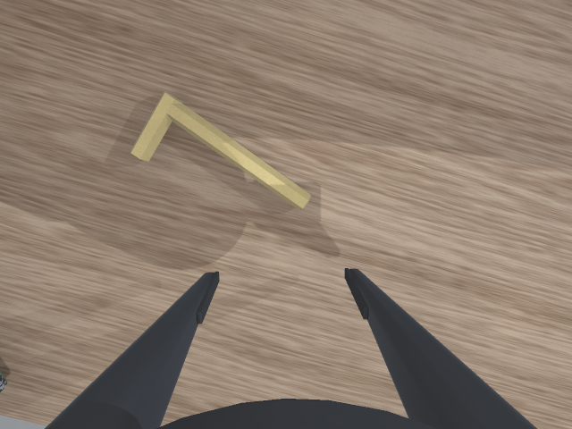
Seen from the camera, the hex key at [217, 142] lies at a depth of five inches.
Seen from the camera, the point at [537, 239] lies at a depth of five inches.
Seen from the camera, the point at [79, 206] lies at a depth of five inches.
Seen from the camera, the point at [79, 158] lies at a depth of five inches.
Seen from the camera, the point at [84, 117] lies at a depth of five inches.
Seen from the camera, the point at [525, 300] lies at a depth of six inches.
